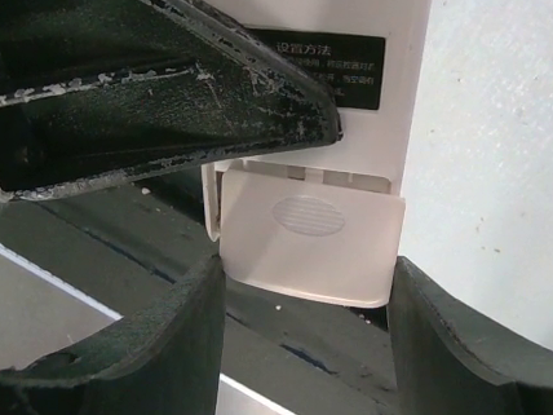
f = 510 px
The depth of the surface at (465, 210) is 319 mm.
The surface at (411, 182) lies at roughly 320 mm from the camera.
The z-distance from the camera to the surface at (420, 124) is 303 mm.
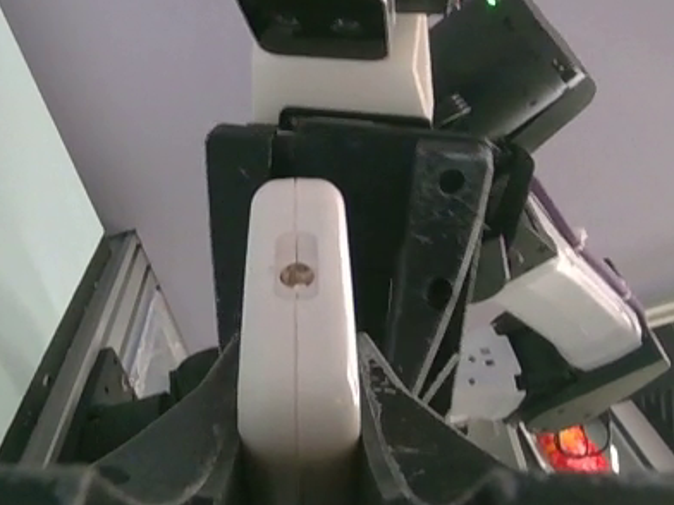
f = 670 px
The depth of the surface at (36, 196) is 548 mm.
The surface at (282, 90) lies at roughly 217 mm from the camera.
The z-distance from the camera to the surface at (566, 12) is 678 mm.
